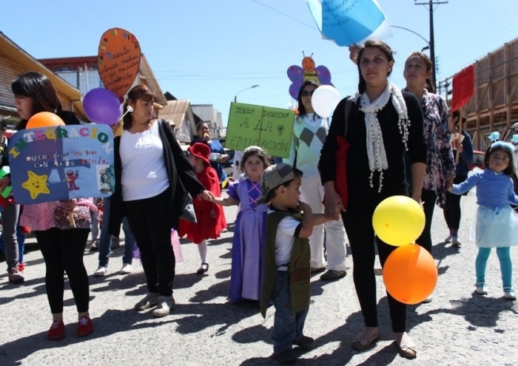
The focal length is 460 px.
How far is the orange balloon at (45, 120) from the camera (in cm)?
324.2
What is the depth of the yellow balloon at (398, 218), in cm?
260.2
